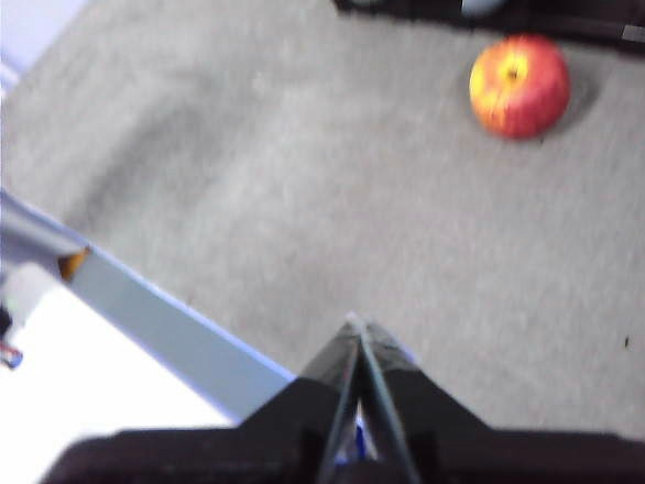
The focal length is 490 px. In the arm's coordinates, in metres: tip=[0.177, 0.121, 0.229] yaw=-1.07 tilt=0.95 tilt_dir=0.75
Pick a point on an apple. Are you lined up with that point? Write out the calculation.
Apple: pixel (520, 78)
Spot straight below the gripper: (469, 448)
Offset right in the picture ≈ 0.069 m
Offset up in the picture ≈ 0.230 m
Picture right, in the arm's axes = (cos(yaw), sin(yaw)) = (cos(-1.07), sin(-1.07)) = (0.480, -0.877)
Picture up, in the arm's axes = (-sin(yaw), cos(yaw)) = (0.877, 0.480)
Move = offset right * picture right + offset up * picture up = 0.069 * (0.480, -0.877) + 0.230 * (0.877, 0.480) = (0.235, 0.050) m
Target = tip + move = (0.177, 0.121) + (0.235, 0.050) = (0.412, 0.171) m
Length of the move = sqrt(0.235^2 + 0.050^2) = 0.240 m
Lined up (within 0.02 m)? 0.240 >= 0.02, so no
